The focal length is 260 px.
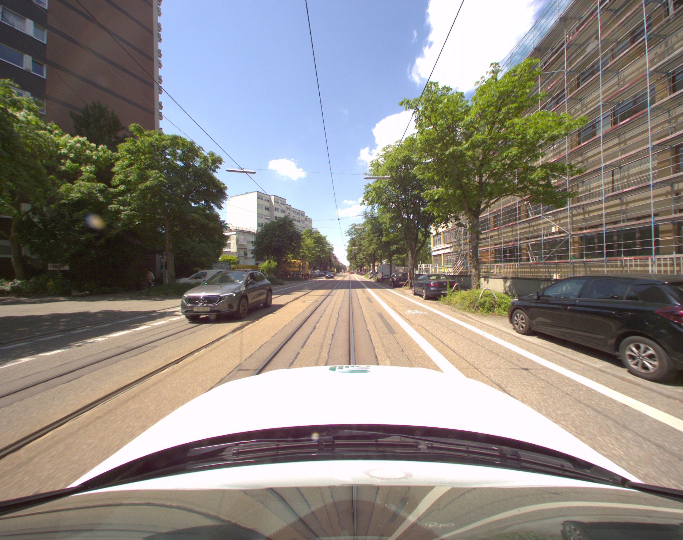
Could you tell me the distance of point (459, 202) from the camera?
10243mm

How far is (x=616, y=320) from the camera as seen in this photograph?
3949 millimetres

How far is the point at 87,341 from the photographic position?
592cm

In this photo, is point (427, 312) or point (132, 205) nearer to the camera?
point (427, 312)

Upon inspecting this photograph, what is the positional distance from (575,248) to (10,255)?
42.5 m

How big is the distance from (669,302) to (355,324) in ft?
18.9

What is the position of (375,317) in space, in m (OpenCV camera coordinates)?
(0.94, 1.57, 8.20)

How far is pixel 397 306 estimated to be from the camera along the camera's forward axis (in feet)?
35.7

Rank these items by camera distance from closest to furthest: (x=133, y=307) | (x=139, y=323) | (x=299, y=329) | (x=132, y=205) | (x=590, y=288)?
1. (x=590, y=288)
2. (x=299, y=329)
3. (x=139, y=323)
4. (x=133, y=307)
5. (x=132, y=205)

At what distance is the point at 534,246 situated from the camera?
85.8 ft

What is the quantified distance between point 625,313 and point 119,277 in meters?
25.4

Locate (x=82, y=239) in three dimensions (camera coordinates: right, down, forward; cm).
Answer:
(-1529, -165, 1483)

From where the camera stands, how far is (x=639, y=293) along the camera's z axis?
12.5ft

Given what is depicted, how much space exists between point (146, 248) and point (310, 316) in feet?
65.2

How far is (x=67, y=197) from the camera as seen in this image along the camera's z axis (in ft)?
46.0

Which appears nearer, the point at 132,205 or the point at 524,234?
the point at 132,205

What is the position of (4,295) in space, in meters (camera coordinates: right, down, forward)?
(-20.87, 1.63, 15.58)

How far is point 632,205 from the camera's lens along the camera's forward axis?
1616 centimetres

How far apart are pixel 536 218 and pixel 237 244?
191 feet

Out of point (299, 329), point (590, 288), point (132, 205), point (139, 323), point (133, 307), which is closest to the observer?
point (590, 288)

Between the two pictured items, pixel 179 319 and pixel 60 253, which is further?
pixel 60 253

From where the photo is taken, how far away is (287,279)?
4377cm

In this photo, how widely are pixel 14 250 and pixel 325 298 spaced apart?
77.3 ft
